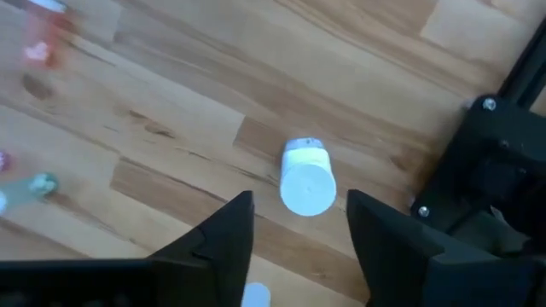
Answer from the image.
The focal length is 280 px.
Determine whether the gripper is lined up with the white bottle to a tolerance of 4cm.
(A) Yes (B) No
A
How much does the wrist need to advance for the fingertips to be even with the white bottle?
(A) 4cm (B) 8cm
B
